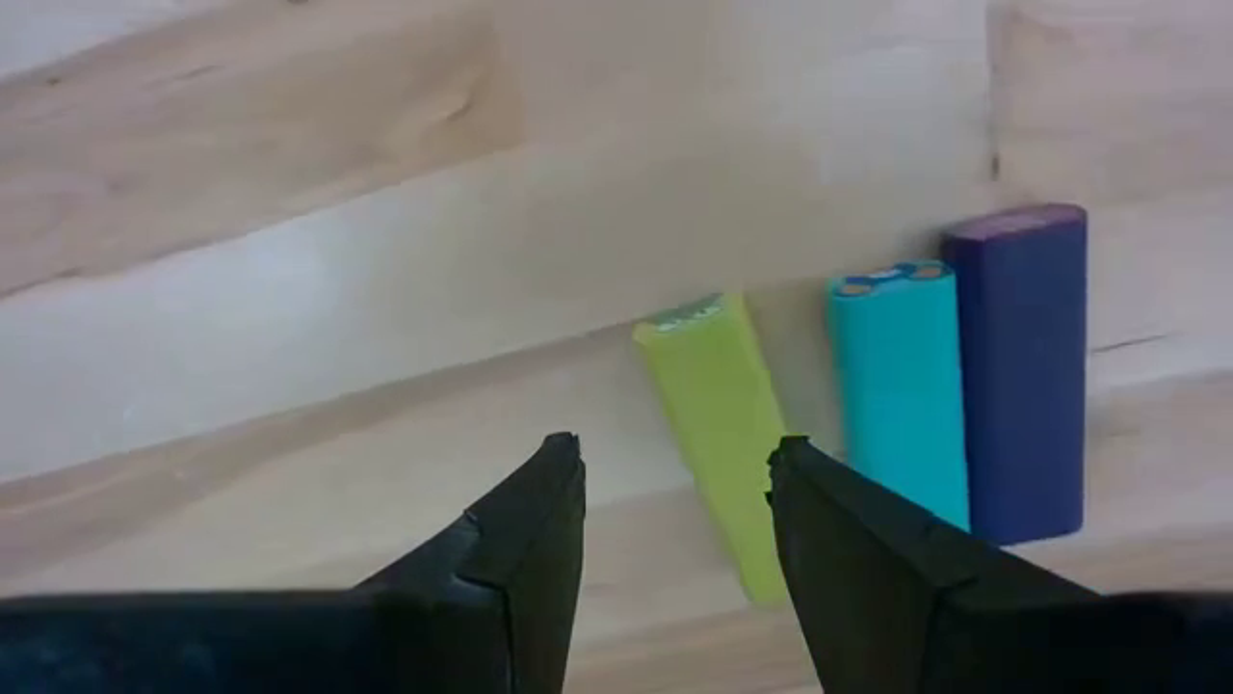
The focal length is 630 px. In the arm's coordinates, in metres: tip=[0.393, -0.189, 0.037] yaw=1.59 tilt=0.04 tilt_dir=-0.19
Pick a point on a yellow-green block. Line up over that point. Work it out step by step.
Yellow-green block: pixel (700, 340)
Going straight down, the gripper lands at: (669, 383)
Gap right in the picture ~ 0.006 m
Gap up in the picture ~ 0.011 m
Picture right, in the arm's axes = (cos(yaw), sin(yaw)) = (cos(1.59), sin(1.59)) = (-0.019, 1.000)
Picture up, in the arm's axes = (-sin(yaw), cos(yaw)) = (-1.000, -0.019)
Move = gap right * picture right + gap up * picture up = 0.006 * (-0.019, 1.000) + 0.011 * (-1.000, -0.019) = (-0.011, 0.006) m
Goal = tip + move = (0.393, -0.189) + (-0.011, 0.006) = (0.382, -0.183) m
Distance to move = sqrt((-0.011)**2 + 0.006**2) = 0.013 m
Lined up to begin with (within 0.02 m)? 0.013 < 0.02, so yes
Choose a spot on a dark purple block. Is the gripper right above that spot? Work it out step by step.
Dark purple block: pixel (1012, 251)
Going straight down, the gripper lands at: (669, 383)
Gap right in the picture ~ 0.066 m
Gap up in the picture ~ 0.032 m
Picture right, in the arm's axes = (cos(yaw), sin(yaw)) = (cos(1.59), sin(1.59)) = (-0.019, 1.000)
Picture up, in the arm's axes = (-sin(yaw), cos(yaw)) = (-1.000, -0.019)
Move = gap right * picture right + gap up * picture up = 0.066 * (-0.019, 1.000) + 0.032 * (-1.000, -0.019) = (-0.033, 0.065) m
Goal = tip + move = (0.393, -0.189) + (-0.033, 0.065) = (0.360, -0.124) m
Distance to move = sqrt((-0.033)**2 + 0.065**2) = 0.073 m
Lined up (within 0.02 m)? 0.073 >= 0.02, so no
